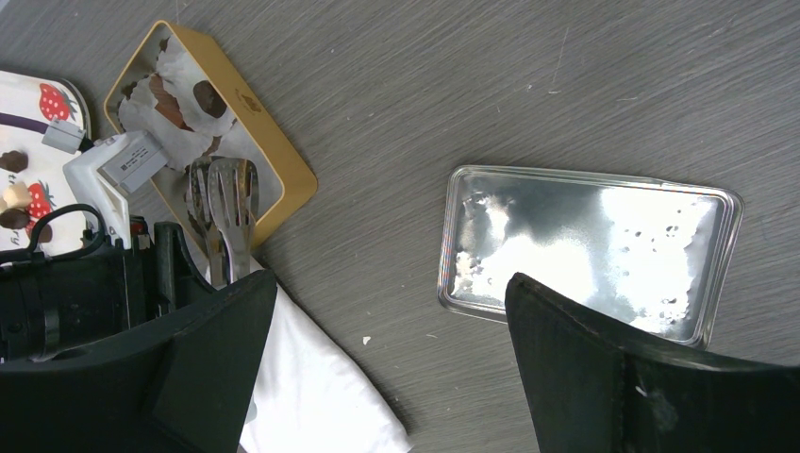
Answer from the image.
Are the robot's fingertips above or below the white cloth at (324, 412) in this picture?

above

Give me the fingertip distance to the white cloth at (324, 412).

11.5 inches

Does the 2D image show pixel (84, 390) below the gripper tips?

yes

